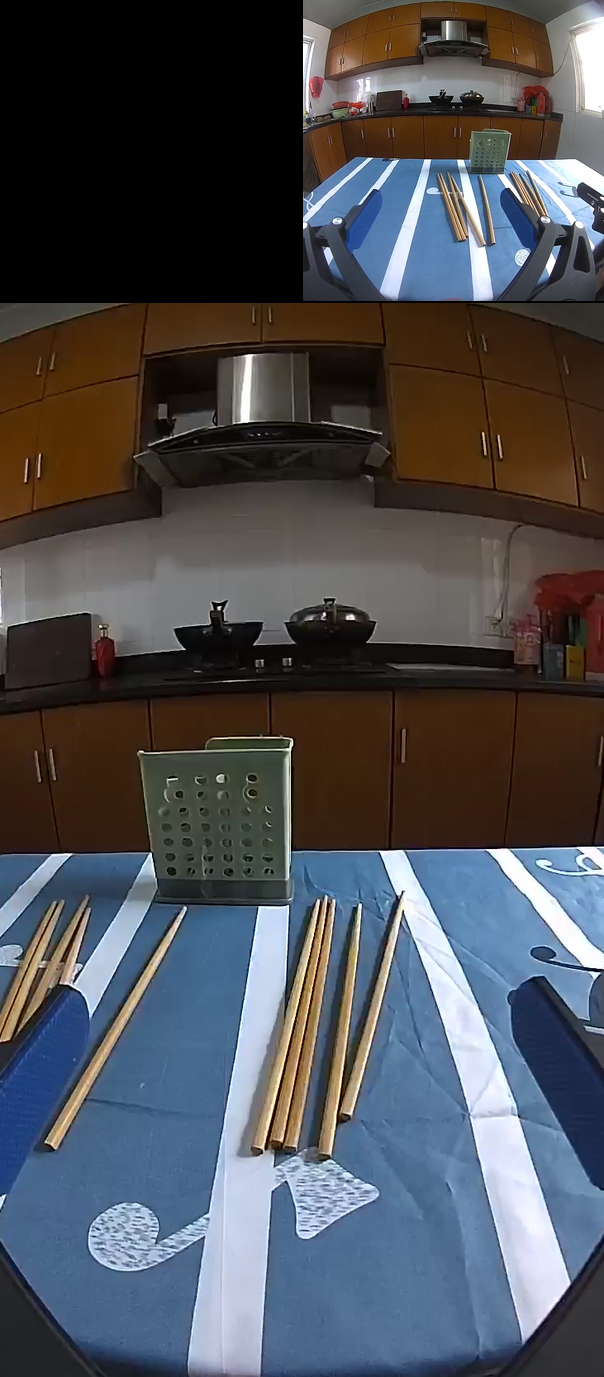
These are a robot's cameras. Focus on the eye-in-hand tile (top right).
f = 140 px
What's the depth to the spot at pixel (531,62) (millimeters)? 1520 mm
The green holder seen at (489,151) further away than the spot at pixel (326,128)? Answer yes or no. no
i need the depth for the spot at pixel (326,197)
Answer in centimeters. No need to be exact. 26 cm
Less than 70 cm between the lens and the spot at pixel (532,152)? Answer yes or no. no
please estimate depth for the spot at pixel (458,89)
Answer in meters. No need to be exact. 1.95 m
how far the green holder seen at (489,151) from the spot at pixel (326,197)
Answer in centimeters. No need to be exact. 52 cm
